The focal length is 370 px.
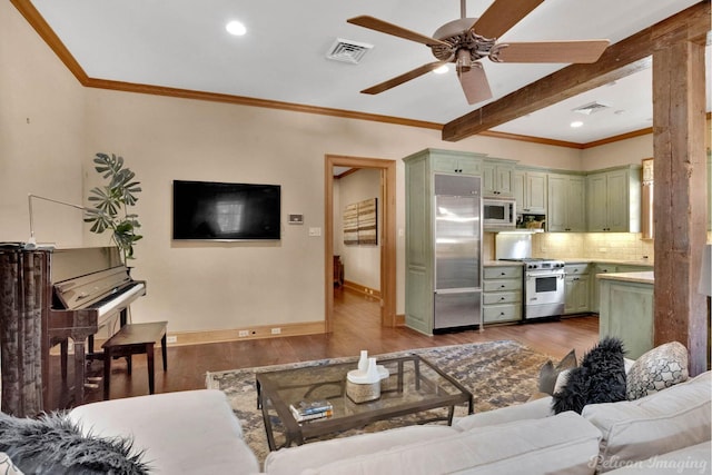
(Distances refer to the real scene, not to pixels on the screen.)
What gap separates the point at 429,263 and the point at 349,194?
4422 mm

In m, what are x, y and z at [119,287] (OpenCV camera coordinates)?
(-2.01, 0.43, 3.13)

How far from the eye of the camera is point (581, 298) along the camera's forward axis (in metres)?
5.62

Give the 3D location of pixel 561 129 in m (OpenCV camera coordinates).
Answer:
(3.10, -1.63, 5.55)

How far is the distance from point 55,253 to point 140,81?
2.33m

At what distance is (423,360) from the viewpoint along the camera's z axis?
8.16 ft

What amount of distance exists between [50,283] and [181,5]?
2050 mm

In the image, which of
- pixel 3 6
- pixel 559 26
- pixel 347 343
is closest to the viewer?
pixel 3 6

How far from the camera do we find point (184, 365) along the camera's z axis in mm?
3494

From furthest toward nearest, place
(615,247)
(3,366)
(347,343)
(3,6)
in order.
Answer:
1. (615,247)
2. (347,343)
3. (3,6)
4. (3,366)

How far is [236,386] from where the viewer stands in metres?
2.97

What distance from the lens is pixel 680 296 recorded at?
243cm

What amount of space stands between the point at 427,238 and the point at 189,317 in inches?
119

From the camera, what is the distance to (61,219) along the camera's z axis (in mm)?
3281

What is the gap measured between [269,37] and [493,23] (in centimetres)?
185

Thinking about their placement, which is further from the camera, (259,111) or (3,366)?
(259,111)

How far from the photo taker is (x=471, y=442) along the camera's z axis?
831 millimetres

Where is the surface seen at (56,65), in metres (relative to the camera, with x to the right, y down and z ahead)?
(-2.56, -1.47, 3.13)

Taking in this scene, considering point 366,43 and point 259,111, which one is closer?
point 366,43

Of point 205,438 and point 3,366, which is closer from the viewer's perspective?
point 205,438

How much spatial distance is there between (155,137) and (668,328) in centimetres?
494

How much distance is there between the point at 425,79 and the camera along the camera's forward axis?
378 centimetres

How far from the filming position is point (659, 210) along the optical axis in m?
2.56
